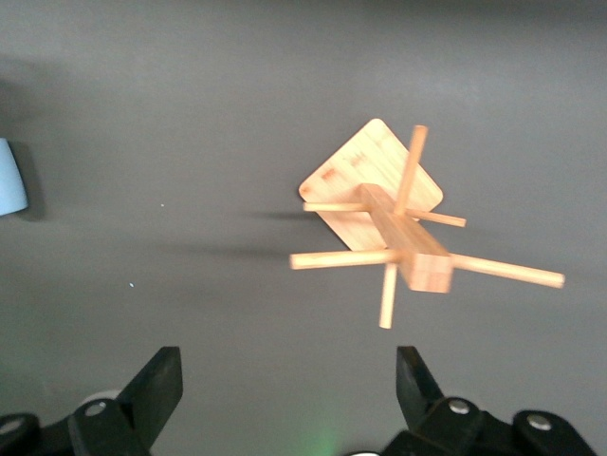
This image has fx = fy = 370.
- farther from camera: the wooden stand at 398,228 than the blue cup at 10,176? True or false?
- false
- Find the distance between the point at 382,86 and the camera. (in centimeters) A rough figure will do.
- around 53 cm
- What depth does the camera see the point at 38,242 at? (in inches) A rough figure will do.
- around 24 in
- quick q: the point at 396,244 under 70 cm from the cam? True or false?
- true
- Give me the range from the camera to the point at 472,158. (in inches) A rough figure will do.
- around 21 in
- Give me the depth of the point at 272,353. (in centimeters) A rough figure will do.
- around 63 cm
